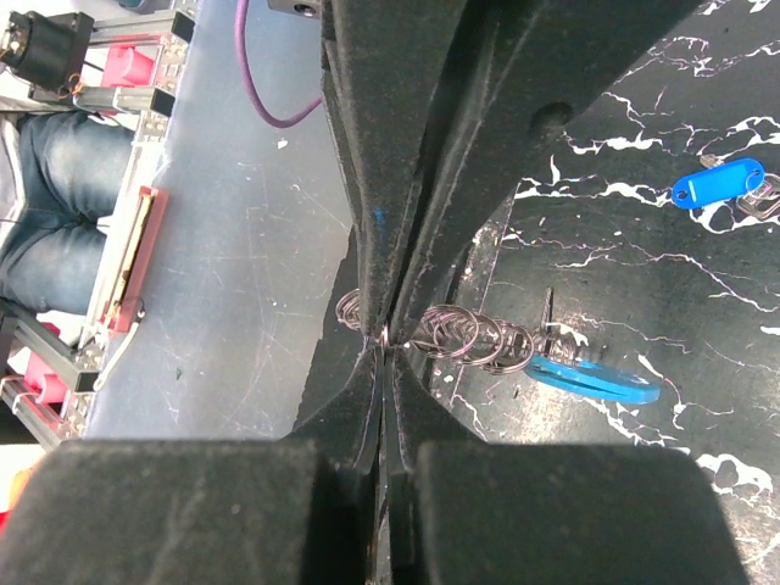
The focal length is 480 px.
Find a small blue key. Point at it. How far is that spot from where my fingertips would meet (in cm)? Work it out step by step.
Where the fingertips would meet: at (385, 361), depth ≈ 14.9 cm
Small blue key: at (733, 179), depth ≈ 29.2 cm
Forward = object depth − fingertip depth = 29.2 − 14.9 = 14.3 cm
Right of the fingertips ≈ 21.3 cm
Down from the fingertips ≈ -9.2 cm
Straight-line distance = √(forward² + right² + down²) = √(14.3² + 21.3² + (-9.2)²) = 27.3 cm
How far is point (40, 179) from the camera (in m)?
0.836
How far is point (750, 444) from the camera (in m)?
0.276
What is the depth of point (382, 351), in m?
0.139
